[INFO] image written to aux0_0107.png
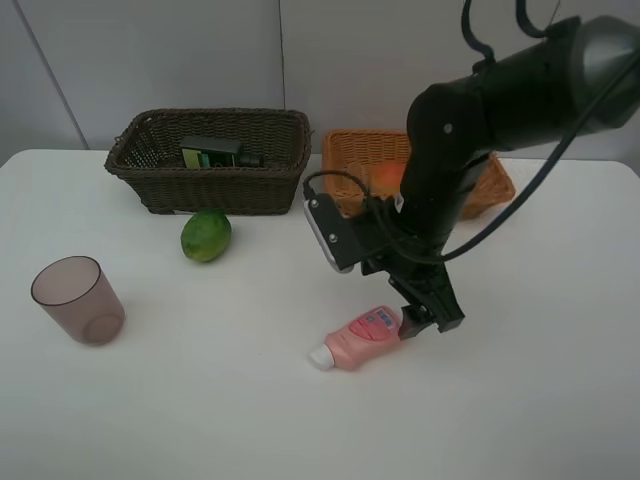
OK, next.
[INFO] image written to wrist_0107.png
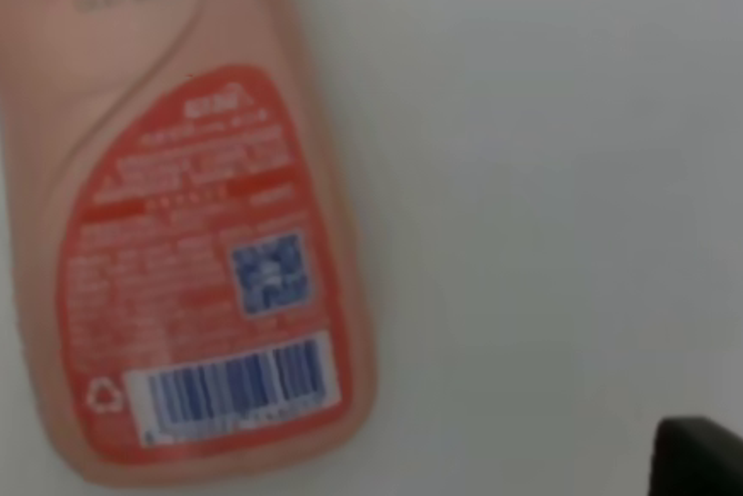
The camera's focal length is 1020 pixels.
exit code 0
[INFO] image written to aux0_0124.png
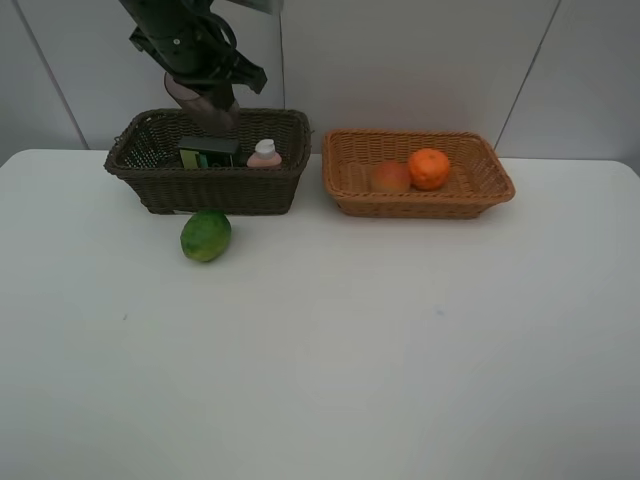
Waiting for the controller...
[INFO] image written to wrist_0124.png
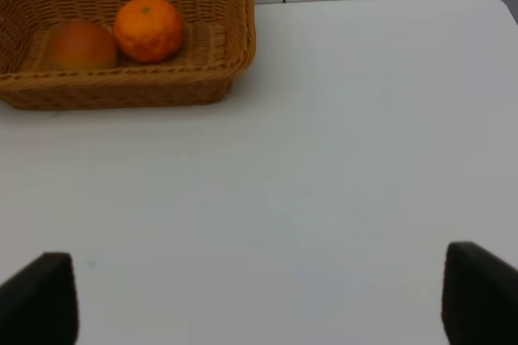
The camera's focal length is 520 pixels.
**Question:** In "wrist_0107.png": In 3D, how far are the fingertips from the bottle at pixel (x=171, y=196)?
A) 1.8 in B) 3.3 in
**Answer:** A) 1.8 in

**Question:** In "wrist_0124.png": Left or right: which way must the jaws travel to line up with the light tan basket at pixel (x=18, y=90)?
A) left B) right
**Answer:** A) left

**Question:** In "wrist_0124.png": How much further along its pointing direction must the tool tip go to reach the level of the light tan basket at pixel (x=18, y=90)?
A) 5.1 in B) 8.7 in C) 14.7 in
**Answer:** C) 14.7 in

